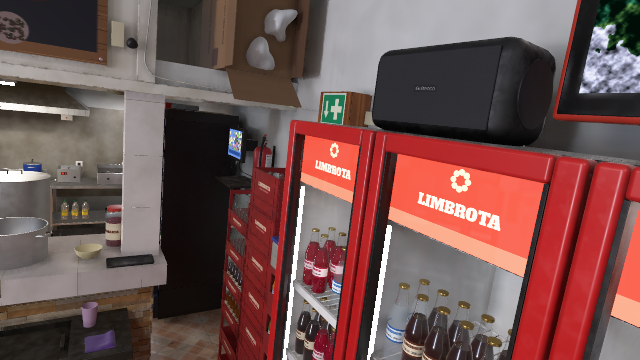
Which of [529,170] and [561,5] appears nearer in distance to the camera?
[529,170]

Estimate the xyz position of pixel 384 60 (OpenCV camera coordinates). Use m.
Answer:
(0.203, -0.377, 1.145)

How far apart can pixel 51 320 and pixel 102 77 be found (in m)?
1.42

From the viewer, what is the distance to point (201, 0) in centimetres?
516.3

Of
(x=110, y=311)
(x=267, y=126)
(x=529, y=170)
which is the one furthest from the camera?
(x=267, y=126)

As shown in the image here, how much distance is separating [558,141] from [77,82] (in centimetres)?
228.4

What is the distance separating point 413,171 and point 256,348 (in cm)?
184.6

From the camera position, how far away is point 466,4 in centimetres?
146.6

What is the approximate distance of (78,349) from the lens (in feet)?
6.18

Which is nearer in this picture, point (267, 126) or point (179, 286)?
point (267, 126)

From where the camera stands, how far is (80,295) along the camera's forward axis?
2.19m

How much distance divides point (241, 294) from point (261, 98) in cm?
131.8

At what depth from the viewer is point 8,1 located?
1.77 meters

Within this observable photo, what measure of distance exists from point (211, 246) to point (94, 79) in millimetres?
2011

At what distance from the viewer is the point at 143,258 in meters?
2.31

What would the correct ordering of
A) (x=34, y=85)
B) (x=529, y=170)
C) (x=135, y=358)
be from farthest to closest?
(x=34, y=85), (x=135, y=358), (x=529, y=170)

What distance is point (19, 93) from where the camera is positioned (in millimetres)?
4445

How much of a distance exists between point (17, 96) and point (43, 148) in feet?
3.18

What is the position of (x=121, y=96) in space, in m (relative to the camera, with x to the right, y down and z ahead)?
(-3.015, -1.268, 5.514)

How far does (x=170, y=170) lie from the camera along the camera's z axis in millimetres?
3267

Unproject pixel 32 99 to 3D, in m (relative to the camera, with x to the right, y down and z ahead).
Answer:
(-3.536, -0.990, 4.464)

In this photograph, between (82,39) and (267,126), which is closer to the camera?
(82,39)

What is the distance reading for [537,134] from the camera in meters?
0.95
